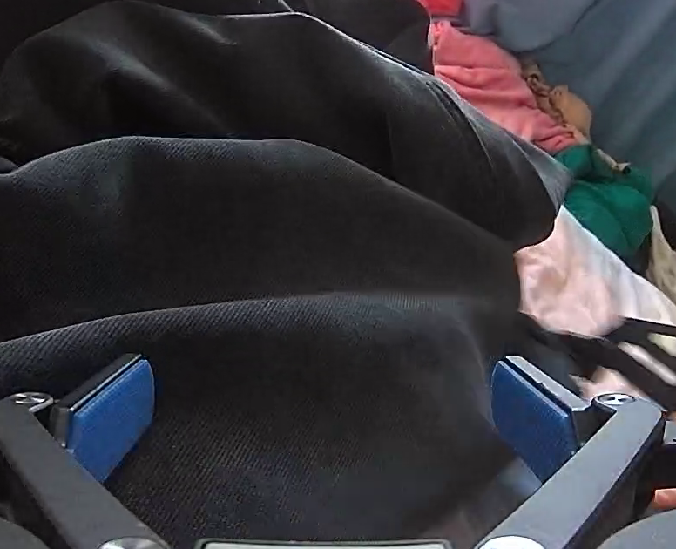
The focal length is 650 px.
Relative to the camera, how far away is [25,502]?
0.076m

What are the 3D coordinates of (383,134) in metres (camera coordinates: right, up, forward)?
(0.021, 0.065, 0.299)

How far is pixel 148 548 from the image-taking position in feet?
0.213

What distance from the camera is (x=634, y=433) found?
9.0 centimetres

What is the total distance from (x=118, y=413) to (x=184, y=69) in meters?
0.173

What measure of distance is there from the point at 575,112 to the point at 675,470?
1.617 metres

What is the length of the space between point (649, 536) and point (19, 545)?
0.069m

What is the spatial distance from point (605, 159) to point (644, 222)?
170mm

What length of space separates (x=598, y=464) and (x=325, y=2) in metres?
0.417

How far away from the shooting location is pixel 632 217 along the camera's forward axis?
4.226 ft

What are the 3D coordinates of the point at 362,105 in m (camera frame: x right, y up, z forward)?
(0.012, 0.078, 0.293)

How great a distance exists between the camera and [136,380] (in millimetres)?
130

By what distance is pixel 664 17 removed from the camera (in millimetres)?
1505

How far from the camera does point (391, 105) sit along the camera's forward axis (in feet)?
0.974

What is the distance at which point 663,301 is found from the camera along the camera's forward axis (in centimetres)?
71.8

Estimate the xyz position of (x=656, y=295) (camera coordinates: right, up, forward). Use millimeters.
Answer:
(374, -31, 703)

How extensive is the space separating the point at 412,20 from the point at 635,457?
0.427 m

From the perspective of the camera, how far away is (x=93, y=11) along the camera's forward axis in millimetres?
239
